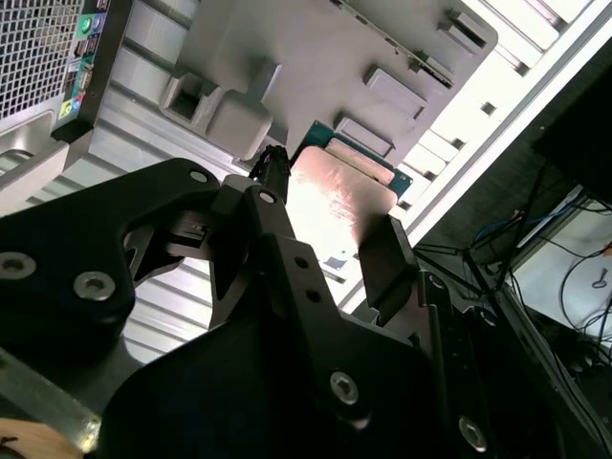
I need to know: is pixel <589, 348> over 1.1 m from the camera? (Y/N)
Y
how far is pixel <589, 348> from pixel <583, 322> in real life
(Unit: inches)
~10.1 in
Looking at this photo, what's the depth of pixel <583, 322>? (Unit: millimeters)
~1486 mm
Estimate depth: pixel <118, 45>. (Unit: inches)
~11.7 in
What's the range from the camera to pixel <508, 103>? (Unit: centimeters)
~33.9 cm
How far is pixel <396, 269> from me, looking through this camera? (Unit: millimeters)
~133 mm
